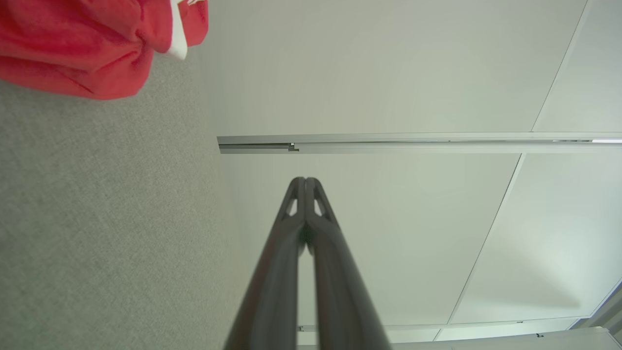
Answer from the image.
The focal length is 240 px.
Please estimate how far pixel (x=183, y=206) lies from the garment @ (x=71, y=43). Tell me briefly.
About 22.1 cm, straight-line.
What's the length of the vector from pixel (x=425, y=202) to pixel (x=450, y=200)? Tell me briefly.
That's roughly 9.2 cm.
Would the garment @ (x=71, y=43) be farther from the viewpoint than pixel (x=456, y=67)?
No
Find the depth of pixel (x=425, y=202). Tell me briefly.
Approximately 86.5 cm.
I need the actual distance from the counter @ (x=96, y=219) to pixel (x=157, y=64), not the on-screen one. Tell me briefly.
About 17.0 cm, straight-line.
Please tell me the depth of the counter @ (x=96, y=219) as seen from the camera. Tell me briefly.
It's 17.5 cm away.
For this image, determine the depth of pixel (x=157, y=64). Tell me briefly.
Around 25.0 cm.
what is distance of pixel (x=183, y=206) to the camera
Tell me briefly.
Depth: 29.5 cm.
